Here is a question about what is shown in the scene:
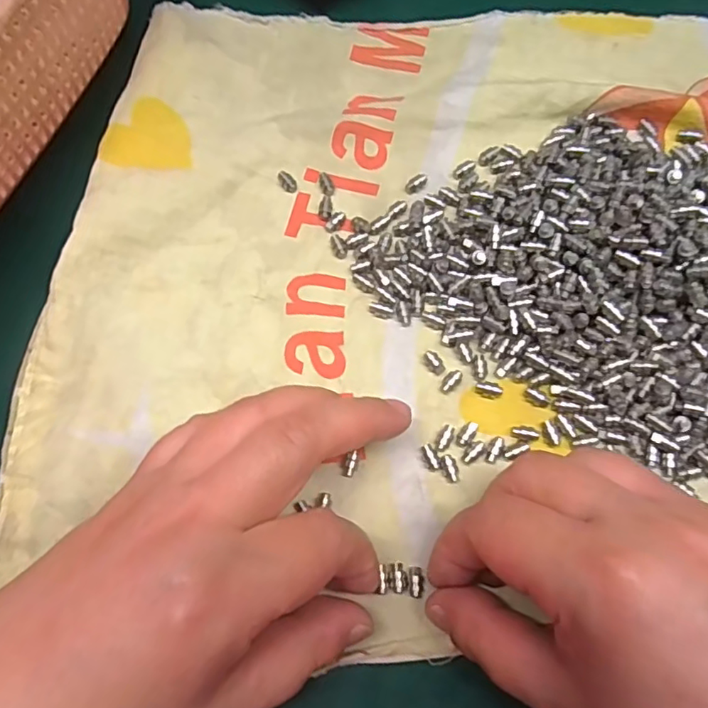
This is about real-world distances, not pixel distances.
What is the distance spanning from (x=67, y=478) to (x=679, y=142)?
29.4 centimetres

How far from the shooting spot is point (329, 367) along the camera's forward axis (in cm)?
22.6

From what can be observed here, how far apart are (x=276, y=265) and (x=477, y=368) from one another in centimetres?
9.5

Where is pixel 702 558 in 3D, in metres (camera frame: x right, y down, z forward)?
(0.084, 0.049, 0.135)

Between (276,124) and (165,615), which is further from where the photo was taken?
(276,124)

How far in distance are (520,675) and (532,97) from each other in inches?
9.02

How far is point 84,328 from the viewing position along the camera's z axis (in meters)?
0.230

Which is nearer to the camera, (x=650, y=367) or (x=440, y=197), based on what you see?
(x=650, y=367)

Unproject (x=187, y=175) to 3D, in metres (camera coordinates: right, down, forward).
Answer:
(-0.073, -0.078, 0.246)

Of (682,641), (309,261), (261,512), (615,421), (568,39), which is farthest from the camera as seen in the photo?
(568,39)

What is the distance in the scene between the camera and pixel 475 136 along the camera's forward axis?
0.258m

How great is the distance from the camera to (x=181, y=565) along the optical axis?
0.142 m

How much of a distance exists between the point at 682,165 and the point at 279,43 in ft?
0.648

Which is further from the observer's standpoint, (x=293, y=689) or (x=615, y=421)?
(x=615, y=421)

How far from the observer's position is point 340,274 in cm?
23.9

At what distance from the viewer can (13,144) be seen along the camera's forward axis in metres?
0.230

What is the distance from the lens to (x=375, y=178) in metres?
0.255

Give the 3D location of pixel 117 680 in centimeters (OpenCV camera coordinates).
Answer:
(-5.6, 7.7, 13.2)

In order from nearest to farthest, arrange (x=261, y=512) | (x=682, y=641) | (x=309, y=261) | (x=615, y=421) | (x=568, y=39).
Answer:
(x=682, y=641) → (x=261, y=512) → (x=615, y=421) → (x=309, y=261) → (x=568, y=39)

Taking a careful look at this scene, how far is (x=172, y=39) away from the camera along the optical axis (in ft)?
0.899

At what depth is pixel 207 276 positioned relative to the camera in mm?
241

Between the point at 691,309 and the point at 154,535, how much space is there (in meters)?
0.203

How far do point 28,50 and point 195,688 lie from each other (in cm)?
23.1
